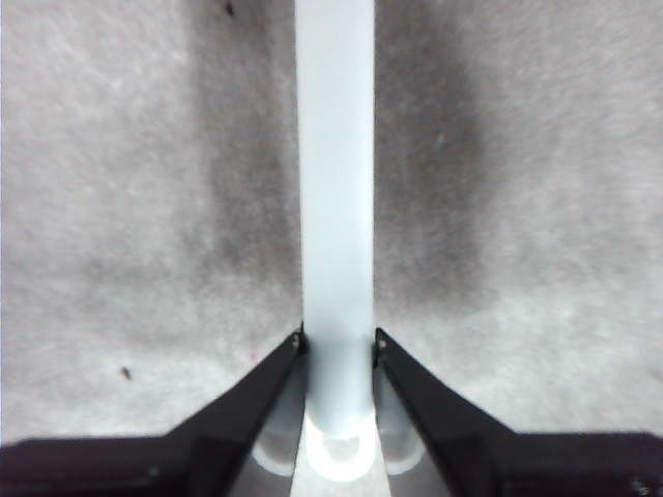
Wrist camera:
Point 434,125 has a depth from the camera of 153 millimetres.
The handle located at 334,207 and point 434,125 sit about 62 millimetres from each other.
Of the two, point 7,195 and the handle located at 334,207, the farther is point 7,195.
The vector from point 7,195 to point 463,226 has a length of 150 millimetres.
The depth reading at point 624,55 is 150 millimetres.
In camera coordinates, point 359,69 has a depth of 104 millimetres.
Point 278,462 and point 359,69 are 85 millimetres apart.
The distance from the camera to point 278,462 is 97 millimetres.
